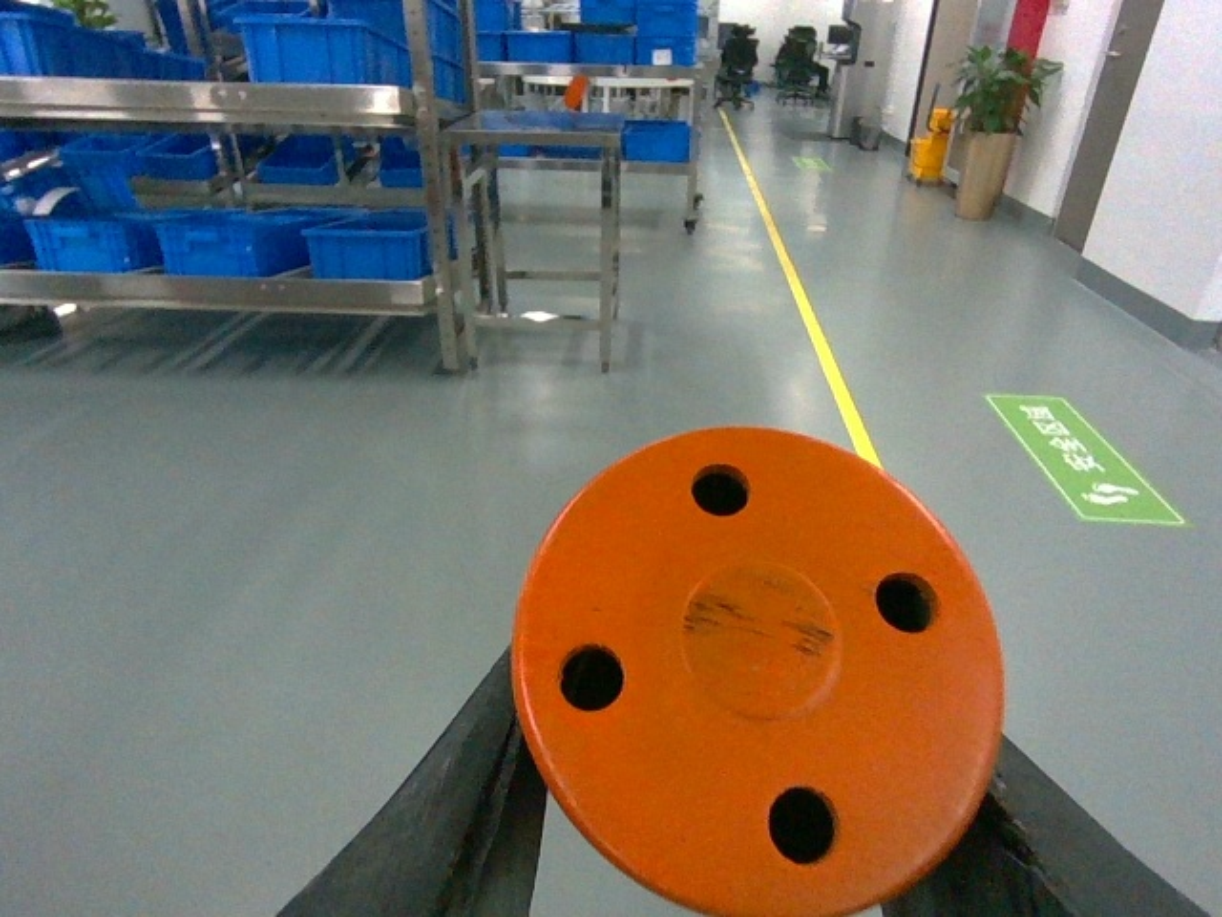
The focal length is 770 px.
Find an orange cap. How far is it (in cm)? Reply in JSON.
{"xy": [758, 660], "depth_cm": 6.8}
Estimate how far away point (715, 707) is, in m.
0.067
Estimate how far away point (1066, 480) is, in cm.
211.4
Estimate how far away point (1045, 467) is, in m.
2.177
